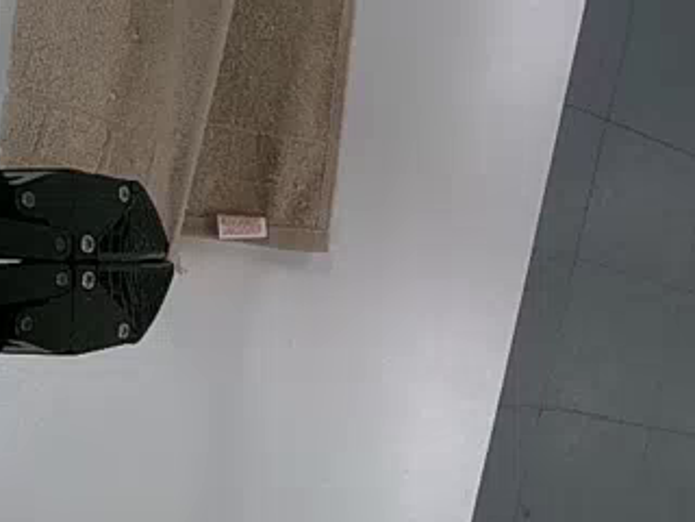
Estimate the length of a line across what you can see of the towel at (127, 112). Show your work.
Real size ≈ 18.1 cm
Edge pixels: (5, 105), (339, 126)
Apparent size = √((339 − 5)² + (126 − 105)²) = 335 px
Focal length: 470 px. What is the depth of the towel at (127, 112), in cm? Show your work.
Distance from the camera = focal length × real size / apparent size = 470 × 18.1 / 335 = 25.4 cm
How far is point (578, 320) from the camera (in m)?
1.33
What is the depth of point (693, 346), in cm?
144.9
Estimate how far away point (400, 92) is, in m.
0.31
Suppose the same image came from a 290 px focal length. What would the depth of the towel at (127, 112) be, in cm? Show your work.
Distance from the camera = focal length × real size / apparent size = 290 × 18.1 / 335 = 15.7 cm
